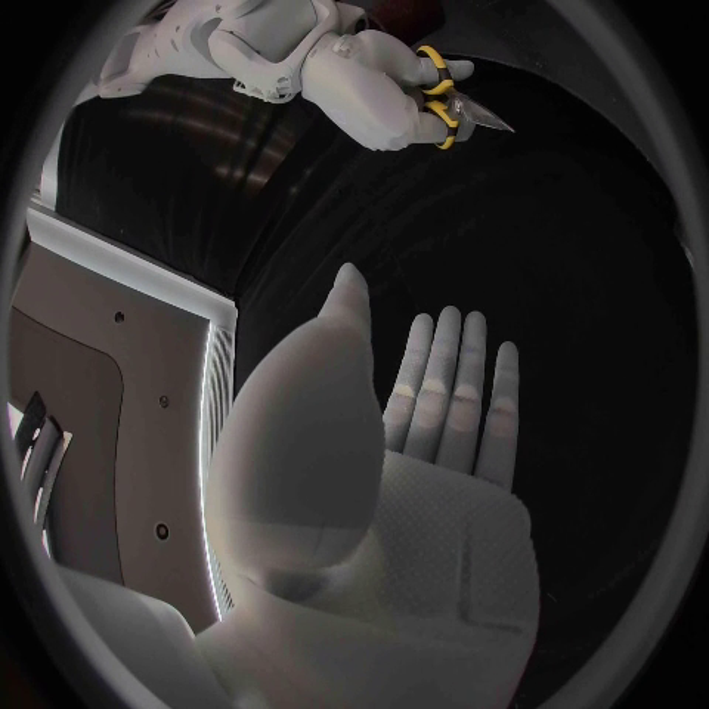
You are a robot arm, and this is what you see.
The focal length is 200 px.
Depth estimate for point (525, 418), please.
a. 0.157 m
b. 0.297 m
b
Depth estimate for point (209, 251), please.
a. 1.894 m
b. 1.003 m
b
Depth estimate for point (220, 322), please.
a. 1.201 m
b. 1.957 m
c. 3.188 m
a
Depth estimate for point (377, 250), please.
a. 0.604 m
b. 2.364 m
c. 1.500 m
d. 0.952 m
a
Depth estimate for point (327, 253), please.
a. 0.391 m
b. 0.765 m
b
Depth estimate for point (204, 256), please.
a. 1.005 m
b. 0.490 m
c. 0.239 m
a
